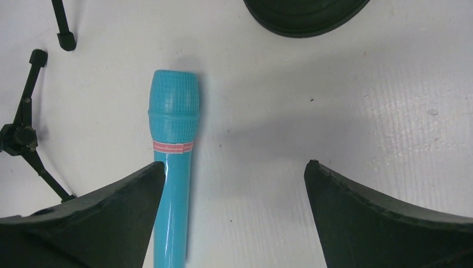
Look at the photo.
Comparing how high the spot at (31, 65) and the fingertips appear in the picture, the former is higher.
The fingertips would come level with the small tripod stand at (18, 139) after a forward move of 11 cm.
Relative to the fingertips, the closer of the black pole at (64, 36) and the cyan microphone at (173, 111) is the cyan microphone.
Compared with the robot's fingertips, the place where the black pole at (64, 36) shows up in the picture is higher.
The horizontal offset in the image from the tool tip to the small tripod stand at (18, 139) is 28 cm left.
